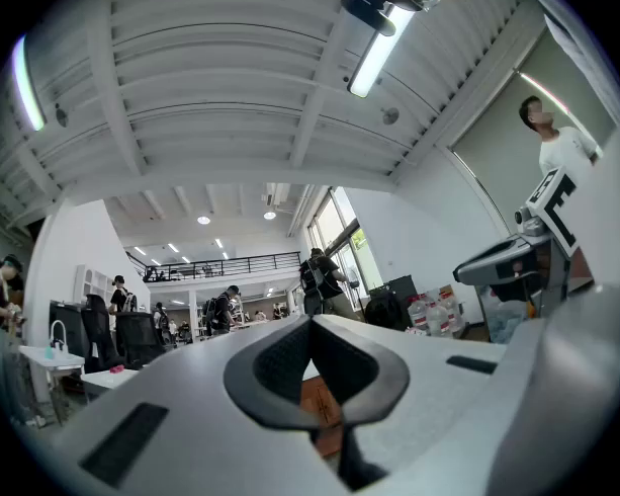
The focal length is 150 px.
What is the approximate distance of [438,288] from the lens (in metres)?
1.932

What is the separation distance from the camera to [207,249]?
6.739 metres

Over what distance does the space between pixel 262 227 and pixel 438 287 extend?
7.685 meters

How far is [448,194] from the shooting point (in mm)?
1750

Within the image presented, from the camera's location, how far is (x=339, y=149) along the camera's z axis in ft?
6.094

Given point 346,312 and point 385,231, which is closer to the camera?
point 346,312

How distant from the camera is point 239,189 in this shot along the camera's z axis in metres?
5.832

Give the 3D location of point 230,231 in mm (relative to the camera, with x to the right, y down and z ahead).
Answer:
(-4012, -822, 7136)

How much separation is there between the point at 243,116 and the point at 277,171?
0.722 meters

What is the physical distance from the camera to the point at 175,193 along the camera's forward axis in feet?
15.986

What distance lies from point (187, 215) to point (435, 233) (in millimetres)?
8932

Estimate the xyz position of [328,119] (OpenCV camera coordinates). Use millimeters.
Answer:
(208, -1459, 1420)

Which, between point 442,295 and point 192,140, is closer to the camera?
point 192,140

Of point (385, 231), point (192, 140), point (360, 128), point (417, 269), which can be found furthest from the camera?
point (385, 231)

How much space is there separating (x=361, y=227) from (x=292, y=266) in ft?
15.827

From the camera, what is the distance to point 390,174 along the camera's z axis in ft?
8.529

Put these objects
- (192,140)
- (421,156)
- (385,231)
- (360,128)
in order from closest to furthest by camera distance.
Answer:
(192,140) → (360,128) → (421,156) → (385,231)

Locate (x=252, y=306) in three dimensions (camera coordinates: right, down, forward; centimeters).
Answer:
(-298.5, 304.0, 742.1)

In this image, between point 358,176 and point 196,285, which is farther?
point 196,285

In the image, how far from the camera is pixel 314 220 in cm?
721.1

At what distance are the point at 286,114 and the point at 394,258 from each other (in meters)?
2.984

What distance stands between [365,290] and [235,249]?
20.603ft

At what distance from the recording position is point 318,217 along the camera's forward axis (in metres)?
6.748
